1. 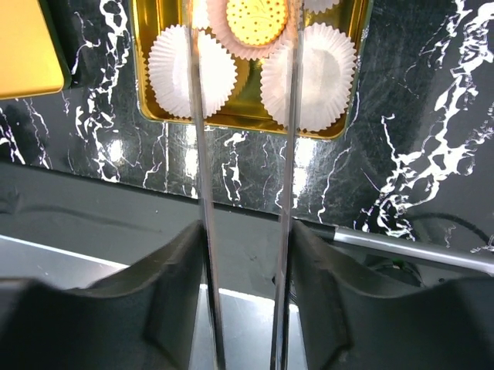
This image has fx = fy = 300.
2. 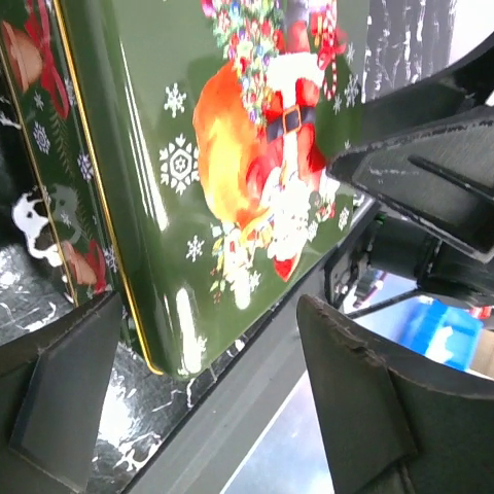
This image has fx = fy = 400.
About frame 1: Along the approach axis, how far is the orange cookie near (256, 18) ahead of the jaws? 0.166 m.
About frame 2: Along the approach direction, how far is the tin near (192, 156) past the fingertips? 0.027 m.
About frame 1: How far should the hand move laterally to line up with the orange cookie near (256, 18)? Right: 0.007 m.
